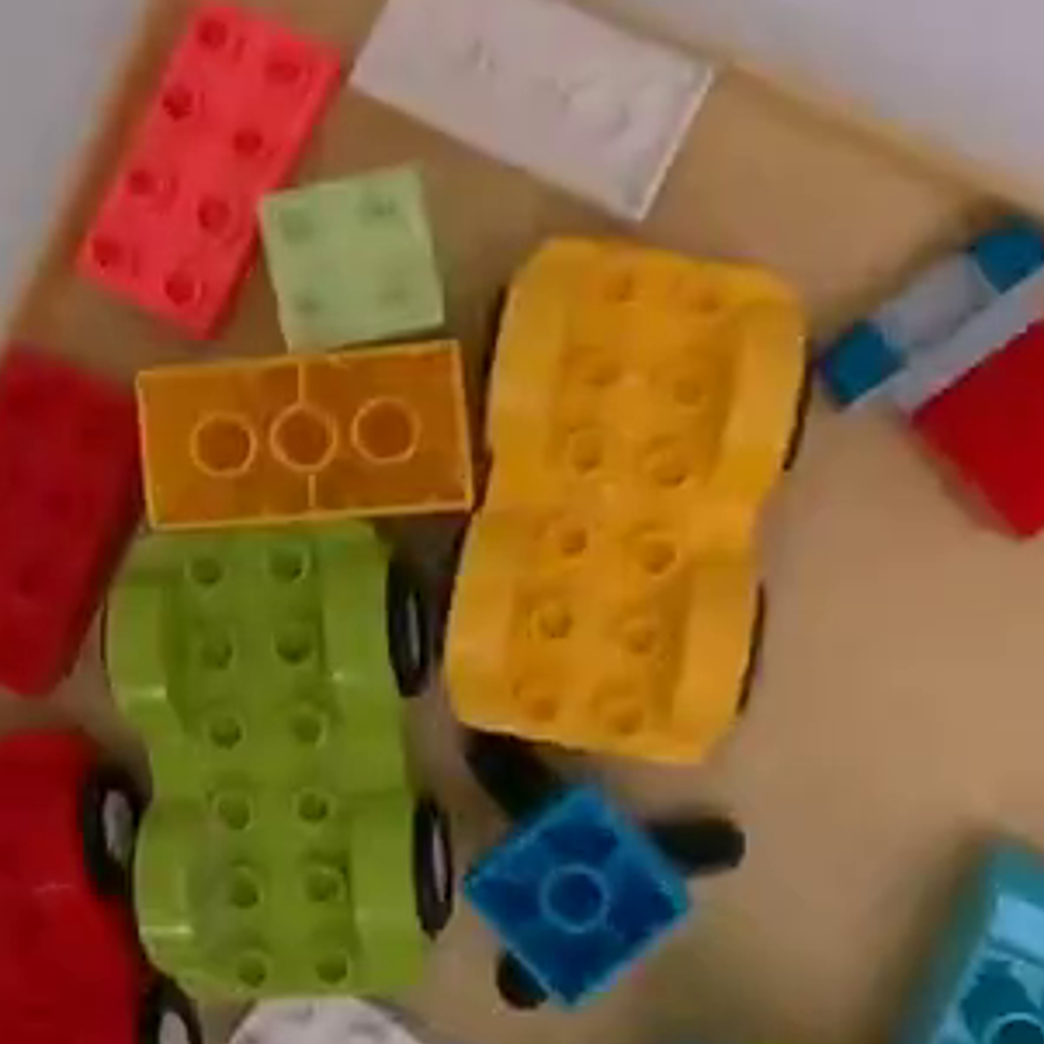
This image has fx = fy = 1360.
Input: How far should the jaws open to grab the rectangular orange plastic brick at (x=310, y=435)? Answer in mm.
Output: The true width of the rectangular orange plastic brick at (x=310, y=435) is 32 millimetres.
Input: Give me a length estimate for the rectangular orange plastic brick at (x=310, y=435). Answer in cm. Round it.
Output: At its longest, the rectangular orange plastic brick at (x=310, y=435) measures roughly 6 centimetres.
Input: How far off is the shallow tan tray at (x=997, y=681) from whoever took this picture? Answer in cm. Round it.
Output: Measured from the camera, the shallow tan tray at (x=997, y=681) is 27 centimetres away.
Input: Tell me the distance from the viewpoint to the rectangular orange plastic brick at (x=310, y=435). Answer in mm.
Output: The range from the camera to the rectangular orange plastic brick at (x=310, y=435) is 264 millimetres.
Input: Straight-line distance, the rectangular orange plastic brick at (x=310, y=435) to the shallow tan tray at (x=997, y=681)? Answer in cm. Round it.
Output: The segment joining the rectangular orange plastic brick at (x=310, y=435) and the shallow tan tray at (x=997, y=681) has a length of 15 centimetres.
